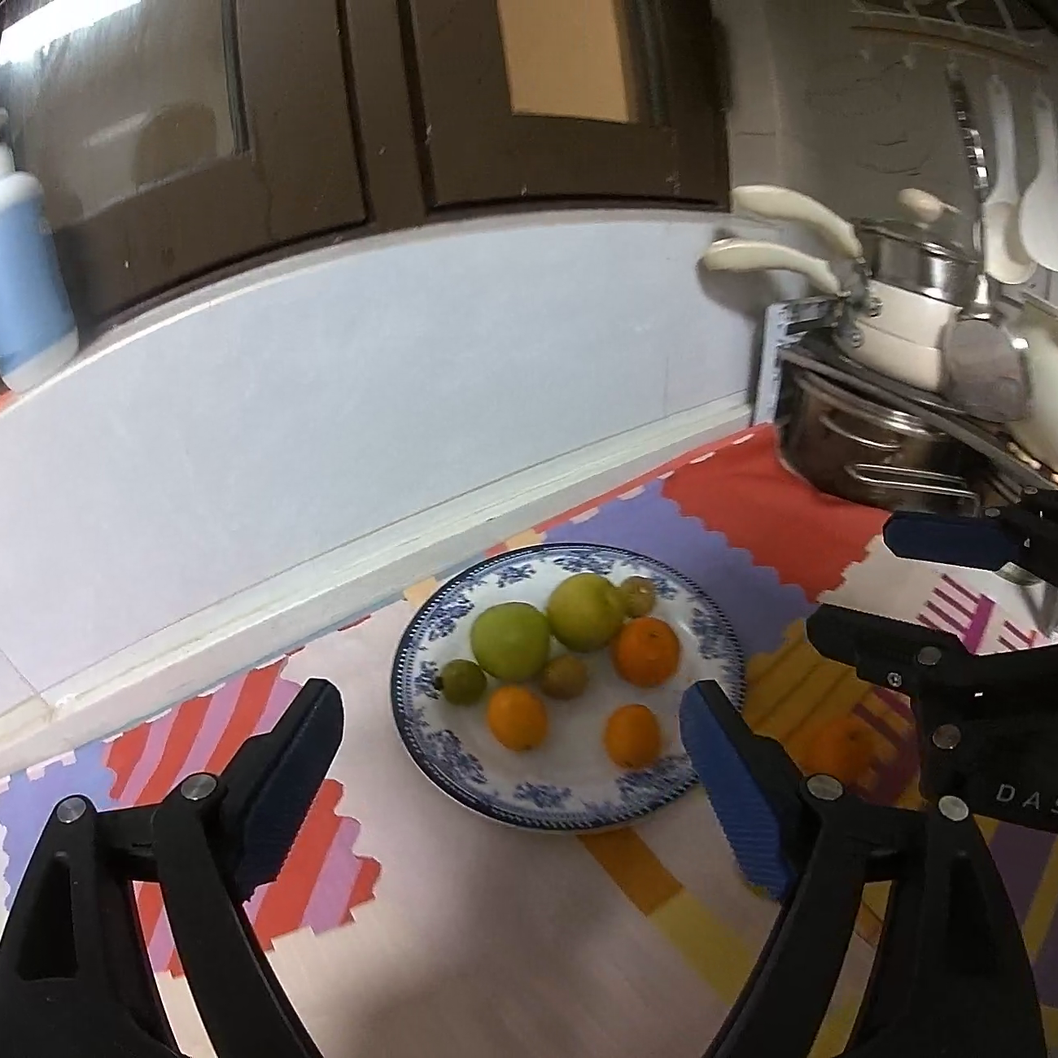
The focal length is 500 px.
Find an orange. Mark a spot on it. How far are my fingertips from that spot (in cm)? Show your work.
Where the fingertips would meet: at (510, 683), depth ≈ 13.1 cm
Orange: at (645, 648), depth ≈ 27.9 cm
Forward = object depth − fingertip depth = 27.9 − 13.1 = 14.8 cm
Right of the fingertips ≈ 7.8 cm
Down from the fingertips ≈ 2.0 cm
Distance = √(forward² + right² + down²) = √(14.8² + 7.8² + 2.0²) = 16.8 cm
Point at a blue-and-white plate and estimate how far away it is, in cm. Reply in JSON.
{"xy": [564, 784], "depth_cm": 24.6}
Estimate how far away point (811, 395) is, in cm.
39.1
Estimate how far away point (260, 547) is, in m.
0.302
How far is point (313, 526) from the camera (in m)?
0.316
